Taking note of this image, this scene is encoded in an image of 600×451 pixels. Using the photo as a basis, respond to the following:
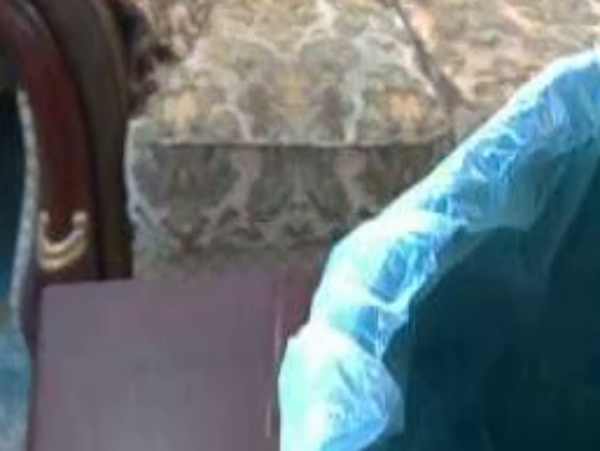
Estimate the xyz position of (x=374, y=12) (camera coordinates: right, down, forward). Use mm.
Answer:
(137, -291, 1399)

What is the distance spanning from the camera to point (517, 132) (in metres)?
0.199

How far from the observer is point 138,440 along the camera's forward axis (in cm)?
64.0

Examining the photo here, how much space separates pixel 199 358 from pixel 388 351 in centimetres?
55.4

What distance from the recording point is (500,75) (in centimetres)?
125.9

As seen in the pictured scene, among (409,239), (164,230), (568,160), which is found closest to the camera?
(409,239)

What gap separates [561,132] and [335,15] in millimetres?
1185

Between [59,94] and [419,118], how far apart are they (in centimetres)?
55.0

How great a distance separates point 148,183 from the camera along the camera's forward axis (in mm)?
1137

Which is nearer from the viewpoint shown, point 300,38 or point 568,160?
point 568,160

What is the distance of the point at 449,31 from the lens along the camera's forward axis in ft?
4.501

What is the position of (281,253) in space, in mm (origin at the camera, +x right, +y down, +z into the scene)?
(-28, 33, 1198)

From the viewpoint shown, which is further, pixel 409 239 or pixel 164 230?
pixel 164 230

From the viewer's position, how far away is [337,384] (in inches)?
6.57

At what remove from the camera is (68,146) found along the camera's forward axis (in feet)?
3.672

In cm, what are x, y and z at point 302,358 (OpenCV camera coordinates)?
(0.1, 2.3, 17.4)

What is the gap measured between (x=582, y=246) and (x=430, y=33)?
3.849 feet

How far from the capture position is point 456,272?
211 mm

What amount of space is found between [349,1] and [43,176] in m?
0.614

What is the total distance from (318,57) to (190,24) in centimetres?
21.3

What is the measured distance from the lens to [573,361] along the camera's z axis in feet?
0.861

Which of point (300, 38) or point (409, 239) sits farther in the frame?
point (300, 38)

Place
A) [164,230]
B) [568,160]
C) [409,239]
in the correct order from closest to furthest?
[409,239] → [568,160] → [164,230]
